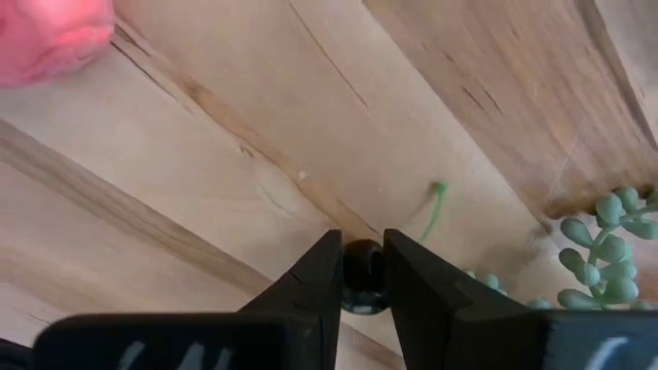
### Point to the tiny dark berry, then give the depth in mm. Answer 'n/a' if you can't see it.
360,278, 110 millimeters

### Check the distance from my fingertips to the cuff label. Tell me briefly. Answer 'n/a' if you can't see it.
n/a

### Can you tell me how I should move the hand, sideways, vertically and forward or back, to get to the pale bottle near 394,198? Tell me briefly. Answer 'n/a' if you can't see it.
n/a

